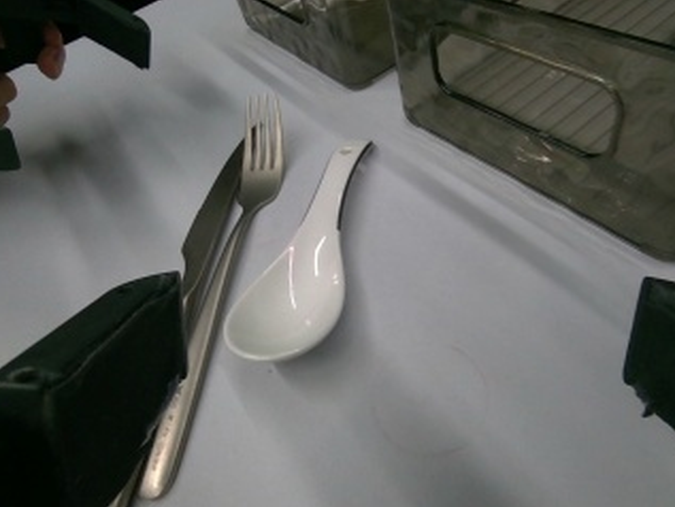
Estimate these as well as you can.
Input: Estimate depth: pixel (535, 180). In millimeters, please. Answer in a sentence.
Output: Pixel (535, 180) lies at roughly 188 mm from the camera.
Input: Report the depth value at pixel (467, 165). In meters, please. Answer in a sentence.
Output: The distance between the lens and pixel (467, 165) is 0.21 m.
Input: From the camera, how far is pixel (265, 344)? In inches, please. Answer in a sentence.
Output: Pixel (265, 344) sits 7 in from the camera.
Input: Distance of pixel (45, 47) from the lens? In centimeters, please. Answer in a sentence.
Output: Pixel (45, 47) is at a depth of 26 cm.
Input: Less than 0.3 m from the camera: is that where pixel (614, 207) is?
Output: Yep
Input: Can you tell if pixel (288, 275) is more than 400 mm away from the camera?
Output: Nope
